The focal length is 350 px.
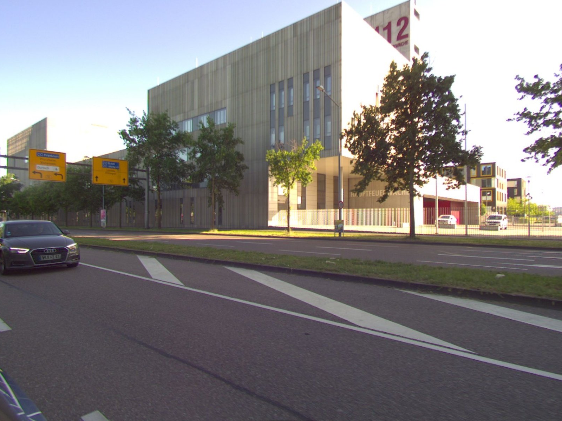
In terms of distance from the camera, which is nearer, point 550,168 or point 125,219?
point 550,168

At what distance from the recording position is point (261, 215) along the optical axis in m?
40.0

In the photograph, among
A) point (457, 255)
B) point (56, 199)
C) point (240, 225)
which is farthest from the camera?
point (56, 199)

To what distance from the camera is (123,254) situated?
44.0ft

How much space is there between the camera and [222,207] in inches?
1749

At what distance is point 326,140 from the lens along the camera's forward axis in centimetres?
3444

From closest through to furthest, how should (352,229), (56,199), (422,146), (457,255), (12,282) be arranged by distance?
(12,282) < (457,255) < (422,146) < (352,229) < (56,199)

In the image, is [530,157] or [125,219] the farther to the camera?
[125,219]

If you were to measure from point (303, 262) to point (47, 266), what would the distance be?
7.71 m

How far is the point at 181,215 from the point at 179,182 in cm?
903

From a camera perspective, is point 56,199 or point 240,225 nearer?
point 240,225

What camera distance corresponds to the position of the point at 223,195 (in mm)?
44318

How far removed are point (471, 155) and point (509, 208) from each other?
6.10m

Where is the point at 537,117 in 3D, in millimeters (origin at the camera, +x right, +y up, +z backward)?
(12393, 4365, -16789)

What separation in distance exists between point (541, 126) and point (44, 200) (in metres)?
74.9

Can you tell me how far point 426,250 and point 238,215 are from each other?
29.4 meters

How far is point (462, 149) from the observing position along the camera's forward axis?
21.0 meters

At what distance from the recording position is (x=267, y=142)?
39.5m

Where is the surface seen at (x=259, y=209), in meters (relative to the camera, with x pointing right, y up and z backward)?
(-2.50, 0.10, -40.33)

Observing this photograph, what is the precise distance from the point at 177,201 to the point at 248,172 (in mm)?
15271

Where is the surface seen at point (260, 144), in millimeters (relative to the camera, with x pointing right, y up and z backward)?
(-2323, 7384, -40225)

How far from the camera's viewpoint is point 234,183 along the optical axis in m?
37.4

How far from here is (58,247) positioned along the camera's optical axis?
35.0ft
